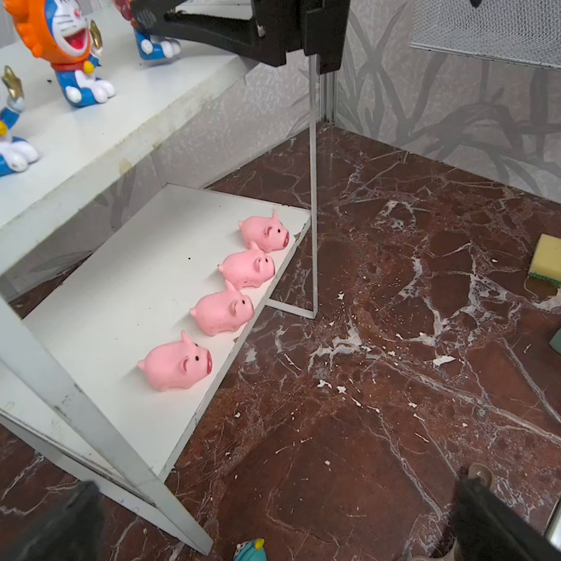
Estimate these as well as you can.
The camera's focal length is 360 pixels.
claw alignment to the orange-capped figurine at (x=40, y=1):
Left by 9.3 centimetres and up by 12.1 centimetres
range to the teal-capped figurine at (x=250, y=556) from gripper tips:
25.7 centimetres
sensor-to-orange-capped figurine at (x=40, y=1) distance:
14.3 centimetres
